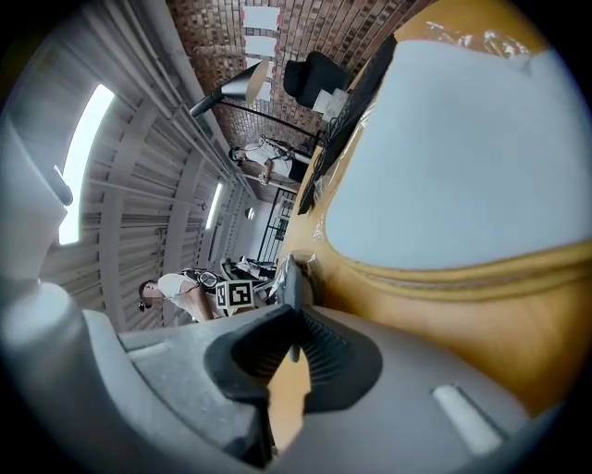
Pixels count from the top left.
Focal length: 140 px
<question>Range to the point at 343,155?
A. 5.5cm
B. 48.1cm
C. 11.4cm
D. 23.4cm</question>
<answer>D. 23.4cm</answer>
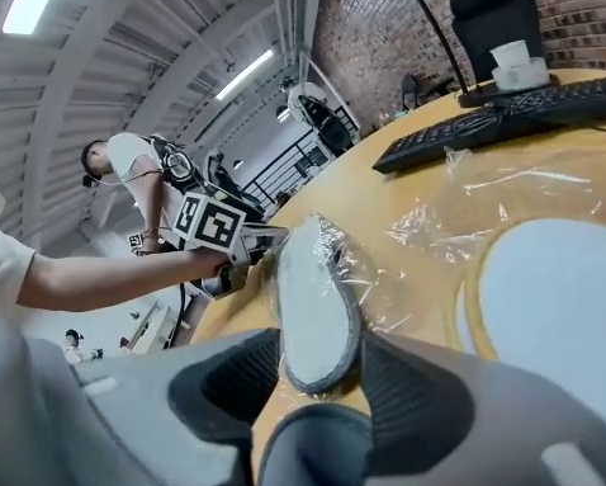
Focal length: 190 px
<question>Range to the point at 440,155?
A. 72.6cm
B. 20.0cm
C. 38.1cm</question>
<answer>B. 20.0cm</answer>
